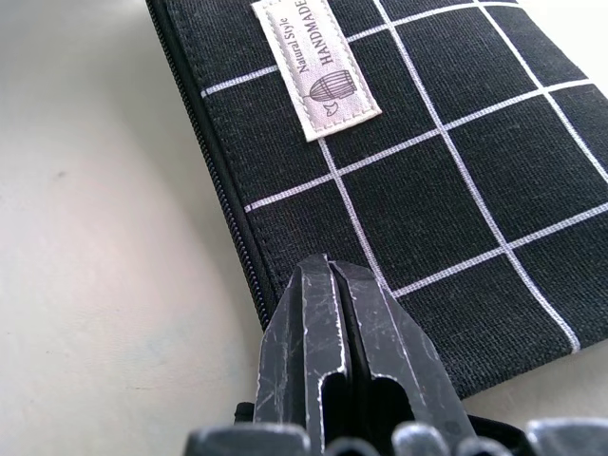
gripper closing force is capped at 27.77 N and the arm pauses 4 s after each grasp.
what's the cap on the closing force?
27.77 N
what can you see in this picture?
a dark checked fabric pouch or case with a pale tag, lying on a light surface, with the gripper's dark fingers in front.
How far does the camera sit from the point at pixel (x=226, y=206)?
11.6 cm
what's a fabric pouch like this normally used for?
holding and carrying small items
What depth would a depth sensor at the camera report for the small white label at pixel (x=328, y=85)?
12.2 cm
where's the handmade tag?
it's on the black fabric item with the white grid lines.
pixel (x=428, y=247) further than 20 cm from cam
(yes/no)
No
